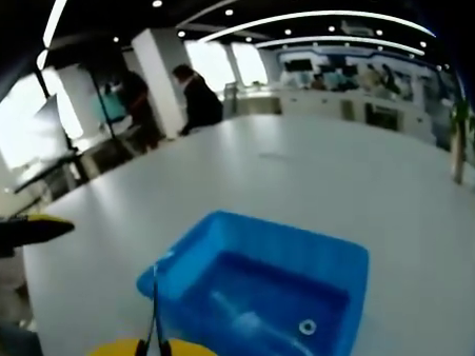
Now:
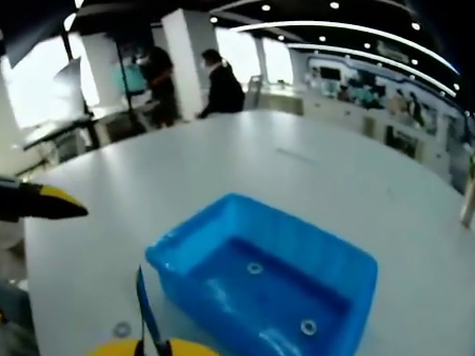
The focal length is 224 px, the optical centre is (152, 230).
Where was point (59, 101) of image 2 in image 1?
[43, 139]
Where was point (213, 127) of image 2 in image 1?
[195, 143]
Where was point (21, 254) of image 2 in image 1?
[25, 293]
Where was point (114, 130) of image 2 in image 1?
[101, 158]
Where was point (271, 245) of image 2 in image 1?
[261, 254]
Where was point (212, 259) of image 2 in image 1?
[205, 277]
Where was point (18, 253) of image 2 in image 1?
[21, 293]
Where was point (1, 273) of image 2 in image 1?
[9, 316]
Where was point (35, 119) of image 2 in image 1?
[23, 159]
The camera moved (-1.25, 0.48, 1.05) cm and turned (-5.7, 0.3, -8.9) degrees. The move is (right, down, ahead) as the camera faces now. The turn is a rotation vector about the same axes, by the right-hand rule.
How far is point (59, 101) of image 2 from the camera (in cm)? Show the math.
Same point in image 1: (43, 139)
Lens distortion: too large to triangulate
Estimated depth ≈ 83.0 cm
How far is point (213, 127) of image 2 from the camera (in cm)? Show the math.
Same point in image 1: (195, 143)
Lens distortion: too large to triangulate
Estimated depth ≈ 69.7 cm
